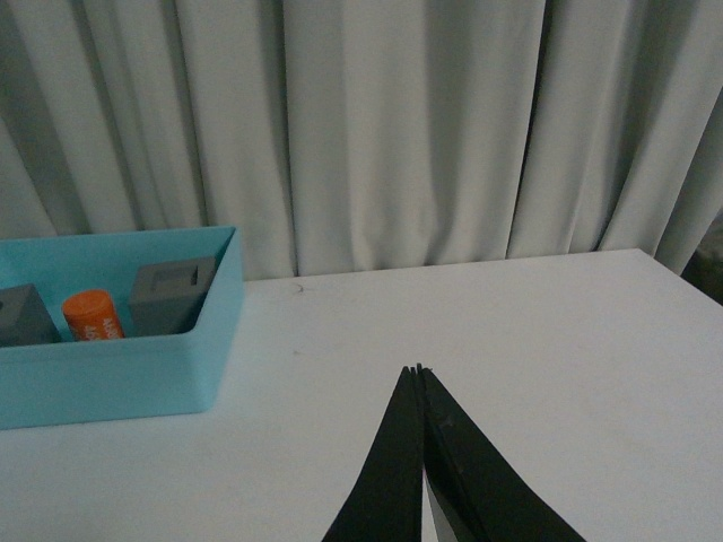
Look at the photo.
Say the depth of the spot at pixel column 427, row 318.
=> It's roughly 58 centimeters from the lens.
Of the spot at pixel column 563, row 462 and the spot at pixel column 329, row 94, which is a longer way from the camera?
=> I'd go with the spot at pixel column 329, row 94.
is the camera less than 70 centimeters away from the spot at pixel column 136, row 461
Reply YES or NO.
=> YES
